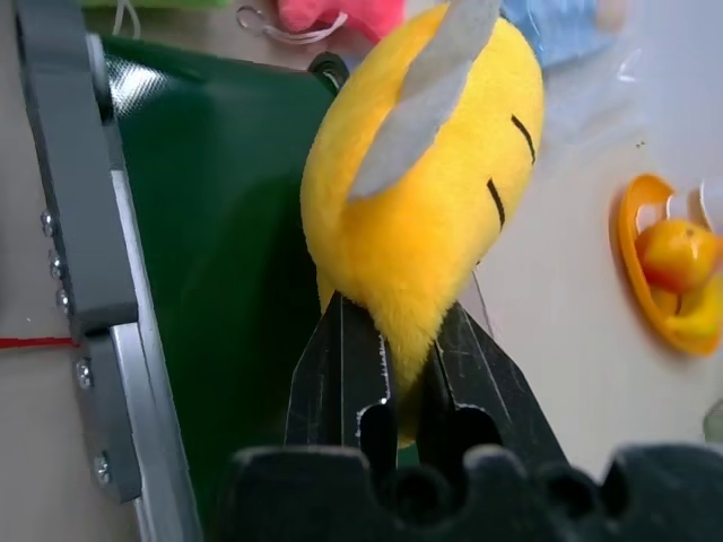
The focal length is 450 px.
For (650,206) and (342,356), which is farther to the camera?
(650,206)

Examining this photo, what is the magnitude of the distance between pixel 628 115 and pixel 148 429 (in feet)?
2.032

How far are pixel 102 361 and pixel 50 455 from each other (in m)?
0.065

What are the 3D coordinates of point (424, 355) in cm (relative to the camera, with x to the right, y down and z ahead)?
(1.1, 1.3, 7.2)

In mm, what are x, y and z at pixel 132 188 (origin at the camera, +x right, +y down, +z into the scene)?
(-54, -21, 110)

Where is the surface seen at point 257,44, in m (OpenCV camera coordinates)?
(-0.051, -0.120, 0.235)

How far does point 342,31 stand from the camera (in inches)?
10.19

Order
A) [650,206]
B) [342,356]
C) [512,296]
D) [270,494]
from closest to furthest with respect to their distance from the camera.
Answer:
[270,494]
[342,356]
[512,296]
[650,206]

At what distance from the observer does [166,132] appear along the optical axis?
0.120 meters

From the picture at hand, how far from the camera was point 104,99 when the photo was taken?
113mm

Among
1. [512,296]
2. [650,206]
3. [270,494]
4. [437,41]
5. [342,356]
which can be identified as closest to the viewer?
[270,494]

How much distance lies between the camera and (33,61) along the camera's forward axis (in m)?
0.103

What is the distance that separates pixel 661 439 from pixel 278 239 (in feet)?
1.317

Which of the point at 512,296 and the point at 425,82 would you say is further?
the point at 512,296

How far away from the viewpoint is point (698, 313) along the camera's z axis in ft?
1.403

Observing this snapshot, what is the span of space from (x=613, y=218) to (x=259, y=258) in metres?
0.432

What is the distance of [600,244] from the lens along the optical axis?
413 mm

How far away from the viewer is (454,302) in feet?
0.267

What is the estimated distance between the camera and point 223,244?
4.70 inches

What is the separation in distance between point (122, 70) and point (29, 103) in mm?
24

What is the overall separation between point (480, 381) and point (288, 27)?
0.725 ft

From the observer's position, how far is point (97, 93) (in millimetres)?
112
